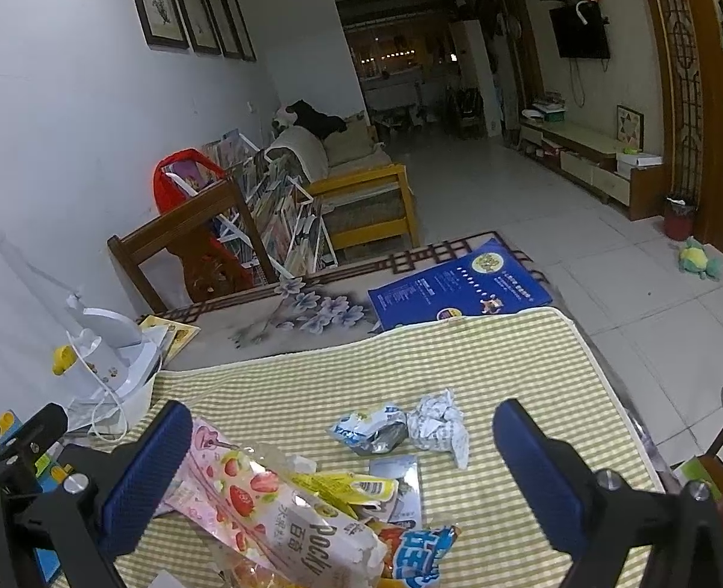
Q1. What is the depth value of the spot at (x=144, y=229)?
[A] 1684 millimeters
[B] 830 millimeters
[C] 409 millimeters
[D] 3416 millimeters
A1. B

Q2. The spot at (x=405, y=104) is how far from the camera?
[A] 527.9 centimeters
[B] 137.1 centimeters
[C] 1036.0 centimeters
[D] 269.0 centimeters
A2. A

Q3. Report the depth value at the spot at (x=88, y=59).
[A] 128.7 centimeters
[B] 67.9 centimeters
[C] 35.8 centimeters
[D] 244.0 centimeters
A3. B

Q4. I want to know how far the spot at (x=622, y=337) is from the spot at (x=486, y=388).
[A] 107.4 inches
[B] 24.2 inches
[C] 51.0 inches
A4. C

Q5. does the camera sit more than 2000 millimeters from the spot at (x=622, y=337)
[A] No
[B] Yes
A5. A

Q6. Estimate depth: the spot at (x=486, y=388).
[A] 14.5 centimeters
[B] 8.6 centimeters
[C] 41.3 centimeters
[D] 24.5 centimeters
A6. C

